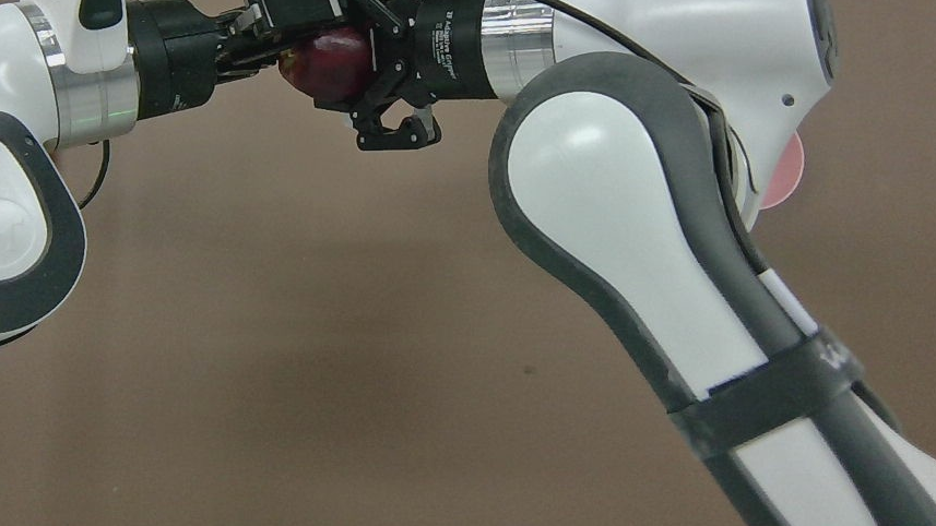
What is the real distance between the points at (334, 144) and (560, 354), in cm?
35.6
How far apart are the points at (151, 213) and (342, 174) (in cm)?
22.5
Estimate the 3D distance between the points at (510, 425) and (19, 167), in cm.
63.8
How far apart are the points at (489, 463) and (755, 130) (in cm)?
57.8
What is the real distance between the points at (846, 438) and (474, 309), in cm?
59.5
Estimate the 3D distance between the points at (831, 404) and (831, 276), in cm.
67.8
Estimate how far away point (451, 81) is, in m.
0.481
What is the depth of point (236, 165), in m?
0.884
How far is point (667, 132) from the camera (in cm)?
30.6
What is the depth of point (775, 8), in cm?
36.0
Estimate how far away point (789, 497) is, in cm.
28.1
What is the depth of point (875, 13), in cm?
91.1
